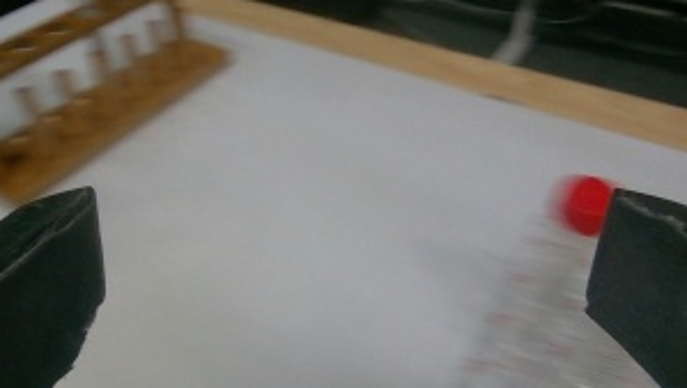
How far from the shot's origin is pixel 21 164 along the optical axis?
34.7cm

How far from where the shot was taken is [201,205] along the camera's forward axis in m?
0.343

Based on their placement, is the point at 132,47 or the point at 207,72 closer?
the point at 132,47

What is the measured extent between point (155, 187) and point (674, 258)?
1.100ft

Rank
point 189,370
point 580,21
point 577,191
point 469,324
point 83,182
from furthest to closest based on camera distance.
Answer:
point 580,21
point 83,182
point 469,324
point 189,370
point 577,191

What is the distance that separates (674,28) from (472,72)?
1.775 meters

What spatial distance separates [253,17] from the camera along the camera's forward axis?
59.8cm

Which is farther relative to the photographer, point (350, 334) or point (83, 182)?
point (83, 182)

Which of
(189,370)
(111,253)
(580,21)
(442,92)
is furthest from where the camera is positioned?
(580,21)

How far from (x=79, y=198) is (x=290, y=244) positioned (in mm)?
247

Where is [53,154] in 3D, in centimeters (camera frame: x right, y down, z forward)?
(-21.5, -2.9, 35.0)

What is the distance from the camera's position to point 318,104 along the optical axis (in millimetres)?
434

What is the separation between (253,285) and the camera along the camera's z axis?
29.8cm

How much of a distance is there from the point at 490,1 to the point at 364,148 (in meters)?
1.872

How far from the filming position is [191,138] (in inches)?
15.57

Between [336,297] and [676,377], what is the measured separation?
22.6cm

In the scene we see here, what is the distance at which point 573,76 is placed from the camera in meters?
1.644

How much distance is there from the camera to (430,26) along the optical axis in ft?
6.133

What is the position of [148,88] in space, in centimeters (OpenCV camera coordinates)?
(-16.9, -9.2, 41.6)

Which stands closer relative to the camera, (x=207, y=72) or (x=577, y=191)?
(x=577, y=191)

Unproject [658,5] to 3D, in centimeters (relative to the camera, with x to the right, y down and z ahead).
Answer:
(111.4, -67.3, 186.8)

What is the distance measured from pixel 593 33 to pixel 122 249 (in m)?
1.942

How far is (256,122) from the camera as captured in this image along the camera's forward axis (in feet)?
1.354
